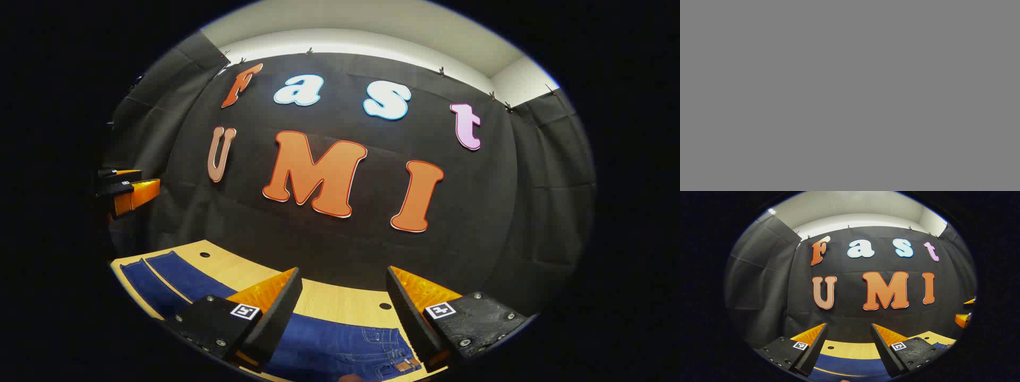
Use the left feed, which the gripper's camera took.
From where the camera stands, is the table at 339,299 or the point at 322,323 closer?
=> the point at 322,323
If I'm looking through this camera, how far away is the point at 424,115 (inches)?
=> 23.9 in
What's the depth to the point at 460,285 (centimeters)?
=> 64.0 cm
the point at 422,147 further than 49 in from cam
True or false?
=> false
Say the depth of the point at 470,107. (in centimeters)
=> 58.2 cm
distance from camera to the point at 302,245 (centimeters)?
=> 67.3 cm
